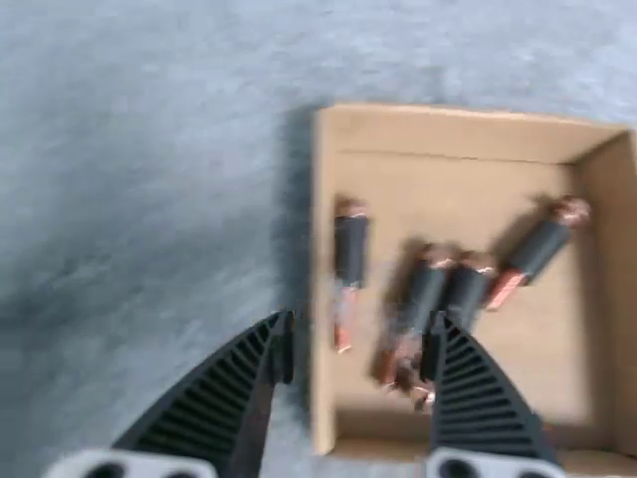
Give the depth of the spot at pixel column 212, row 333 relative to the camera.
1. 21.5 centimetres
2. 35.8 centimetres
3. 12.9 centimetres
1. 21.5 centimetres
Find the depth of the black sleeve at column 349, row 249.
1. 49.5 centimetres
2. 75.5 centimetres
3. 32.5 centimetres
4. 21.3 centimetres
4. 21.3 centimetres
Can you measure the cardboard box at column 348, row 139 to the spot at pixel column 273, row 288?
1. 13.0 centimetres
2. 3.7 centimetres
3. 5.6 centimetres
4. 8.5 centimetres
4. 8.5 centimetres
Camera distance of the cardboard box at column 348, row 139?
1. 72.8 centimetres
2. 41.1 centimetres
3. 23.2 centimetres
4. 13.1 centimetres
3. 23.2 centimetres
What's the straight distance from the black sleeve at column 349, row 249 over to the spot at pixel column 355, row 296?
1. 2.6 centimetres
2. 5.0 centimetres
1. 2.6 centimetres
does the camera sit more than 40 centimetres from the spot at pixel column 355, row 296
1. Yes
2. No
2. No
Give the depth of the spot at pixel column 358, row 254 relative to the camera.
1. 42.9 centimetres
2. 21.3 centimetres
2. 21.3 centimetres
